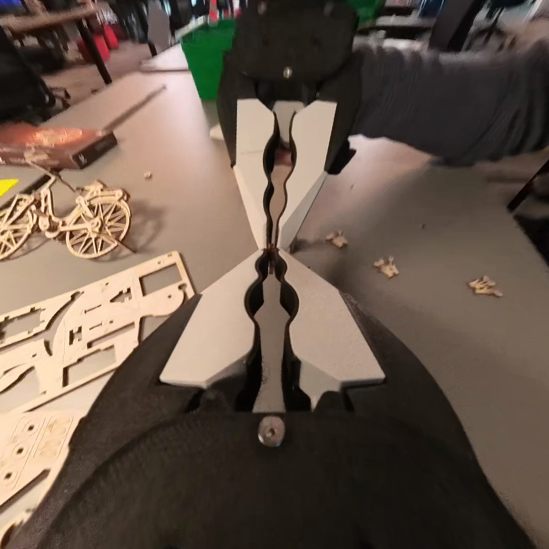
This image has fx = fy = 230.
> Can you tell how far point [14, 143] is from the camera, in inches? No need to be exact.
14 in
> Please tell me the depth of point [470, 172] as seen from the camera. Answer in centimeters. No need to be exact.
29 cm
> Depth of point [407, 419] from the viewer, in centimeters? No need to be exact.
6 cm
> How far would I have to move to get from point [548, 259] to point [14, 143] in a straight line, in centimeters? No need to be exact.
79 cm
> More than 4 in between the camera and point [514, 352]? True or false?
true
